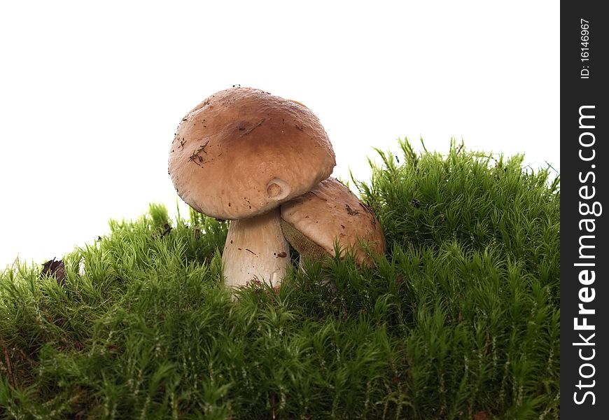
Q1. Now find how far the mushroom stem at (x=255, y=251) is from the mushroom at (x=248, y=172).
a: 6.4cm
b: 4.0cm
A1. a

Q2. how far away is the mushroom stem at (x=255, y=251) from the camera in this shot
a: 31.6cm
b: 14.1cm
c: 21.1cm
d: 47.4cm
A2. d

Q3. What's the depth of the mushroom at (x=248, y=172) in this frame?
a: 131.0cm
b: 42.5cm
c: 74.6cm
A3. b

